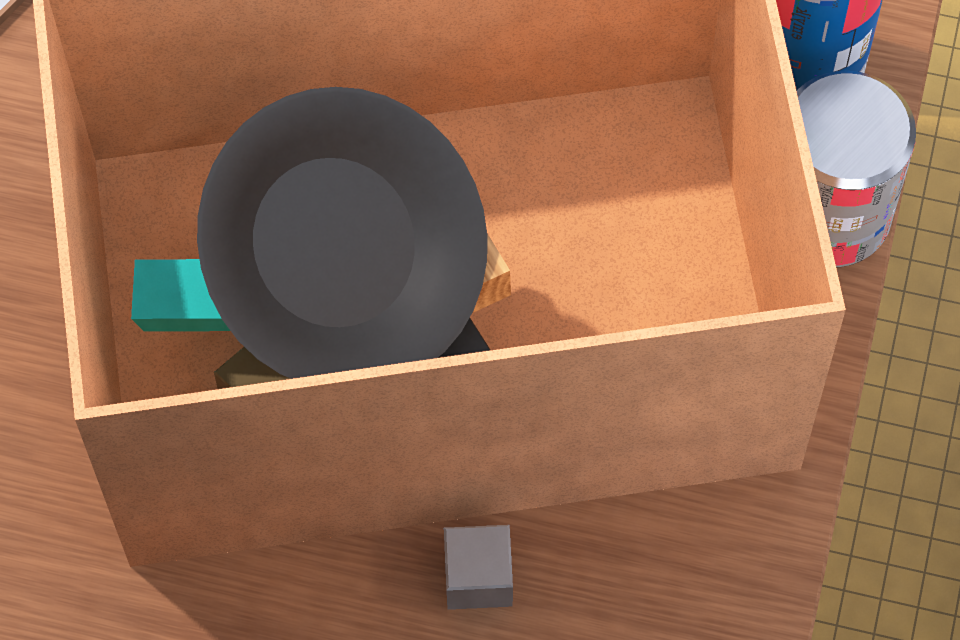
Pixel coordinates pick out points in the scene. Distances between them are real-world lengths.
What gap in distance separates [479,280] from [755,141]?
0.586 ft

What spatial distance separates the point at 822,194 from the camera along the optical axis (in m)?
1.527

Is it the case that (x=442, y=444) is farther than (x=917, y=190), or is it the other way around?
(x=917, y=190)

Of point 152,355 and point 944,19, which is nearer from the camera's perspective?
point 152,355

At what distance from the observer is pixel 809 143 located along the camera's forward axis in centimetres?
152.1

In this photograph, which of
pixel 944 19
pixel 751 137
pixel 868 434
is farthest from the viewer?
pixel 944 19

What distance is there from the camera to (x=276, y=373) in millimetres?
1522

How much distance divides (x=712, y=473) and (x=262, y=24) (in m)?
0.353

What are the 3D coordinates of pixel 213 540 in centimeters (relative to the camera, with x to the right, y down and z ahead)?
(-14.7, 12.1, 152.2)

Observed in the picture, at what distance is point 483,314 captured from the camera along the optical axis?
159.8 centimetres

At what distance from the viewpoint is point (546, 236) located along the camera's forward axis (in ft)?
5.308

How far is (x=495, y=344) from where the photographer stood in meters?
1.590

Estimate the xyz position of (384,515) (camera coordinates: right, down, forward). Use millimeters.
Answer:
(-53, 108, 1527)

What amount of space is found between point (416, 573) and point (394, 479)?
82 millimetres

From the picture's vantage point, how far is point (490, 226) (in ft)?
5.317

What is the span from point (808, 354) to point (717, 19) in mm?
272

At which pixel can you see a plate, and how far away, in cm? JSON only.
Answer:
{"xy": [341, 234], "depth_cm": 146.5}

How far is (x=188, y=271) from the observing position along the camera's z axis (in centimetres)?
149.5
